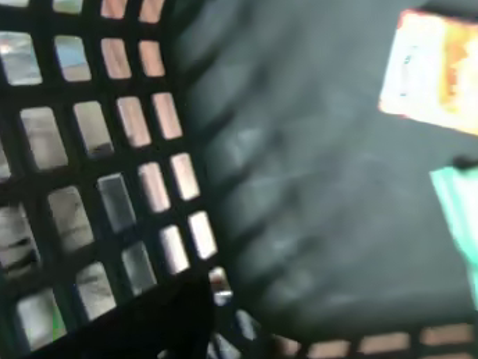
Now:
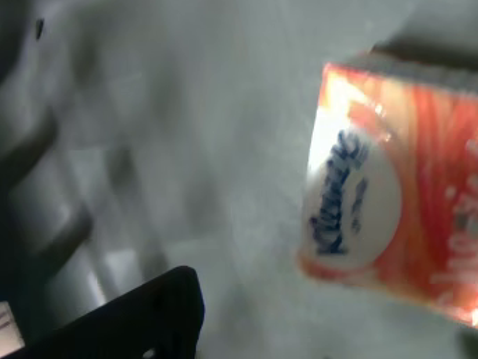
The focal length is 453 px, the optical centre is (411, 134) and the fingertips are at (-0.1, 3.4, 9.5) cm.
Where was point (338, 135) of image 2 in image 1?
[408, 40]
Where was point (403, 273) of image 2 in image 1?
[436, 103]
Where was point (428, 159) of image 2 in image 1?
[448, 50]
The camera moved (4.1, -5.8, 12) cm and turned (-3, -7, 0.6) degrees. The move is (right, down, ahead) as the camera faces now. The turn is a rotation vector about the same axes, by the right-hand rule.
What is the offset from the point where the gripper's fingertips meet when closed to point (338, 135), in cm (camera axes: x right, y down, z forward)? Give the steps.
In image 1: (408, 40)
Lens distortion: small
With the camera's turn undone = (408, 40) rotated by (3, 7, -0.6) degrees = (463, 14)
Shift in x = 463 - 338 = 125 px
Pixels from centre = 463 - 411 = 52 px
Depth = (focal length · move right - pixels from centre · move ahead) / shift = (453 · 4.1 - 52 · 12) / 125 = (1857.3 - 624) / 125 = 1233.3 / 125 = 9.9 cm
Right of the camera = (x - centre x) · depth / focal length = (338 - 411) · 9.9 / 453 = -1.6 cm
Down from the camera = (y - centre y) · depth / focal length = (135 - 134) · 9.9 / 453 = 0.0 cm
From the fingertips = (right, down, depth) - fingertips = (-1.6, 0.0, 9.9) - (-0.1, 3.4, 9.5) = (-1.5, -3.4, 0.4) cm
If I closed now, would that point be between the fingertips? no
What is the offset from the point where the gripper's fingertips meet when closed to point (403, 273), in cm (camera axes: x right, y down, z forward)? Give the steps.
In image 1: (436, 103)
Lens distortion: small
With the camera's turn undone = (436, 103) rotated by (3, 7, -0.6) degrees = (492, 78)
Shift in y = 78 - 273 = -195 px
Pixels from centre = 78 - 134 = -56 px
Depth = (focal length · move down - pixels from centre · move ahead) / shift = (453 · (-5.8) - (-56) · 12) / (-195) = (-2627.4 - (-672)) / (-195) = -1955.4 / (-195) = 10.0 cm
Right of the camera = (x - centre x) · depth / focal length = (403 - 411) · 10.0 / 453 = -0.2 cm
Down from the camera = (y - centre y) · depth / focal length = (273 - 134) · 10.0 / 453 = 3.1 cm
From the fingertips = (right, down, depth) - fingertips = (-0.2, 3.1, 10.0) - (-0.1, 3.4, 9.5) = (-0.1, -0.3, 0.5) cm
If I closed now, would that point be between the fingertips? maybe
